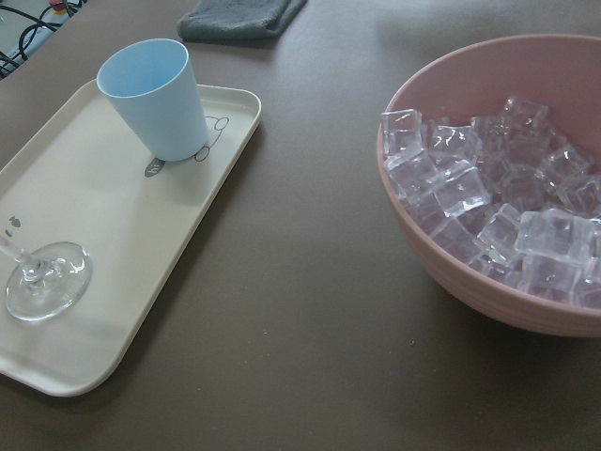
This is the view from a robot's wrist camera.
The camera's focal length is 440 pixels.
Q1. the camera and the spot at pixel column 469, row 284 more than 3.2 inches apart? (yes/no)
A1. yes

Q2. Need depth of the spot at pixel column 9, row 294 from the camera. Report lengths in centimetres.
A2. 34.4 centimetres

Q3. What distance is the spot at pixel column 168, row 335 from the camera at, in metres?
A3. 0.306 metres

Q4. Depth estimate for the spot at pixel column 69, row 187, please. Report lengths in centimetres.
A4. 40.7 centimetres

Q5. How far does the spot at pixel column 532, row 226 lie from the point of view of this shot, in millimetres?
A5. 199 millimetres

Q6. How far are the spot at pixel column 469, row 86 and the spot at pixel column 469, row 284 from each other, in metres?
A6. 0.155 metres

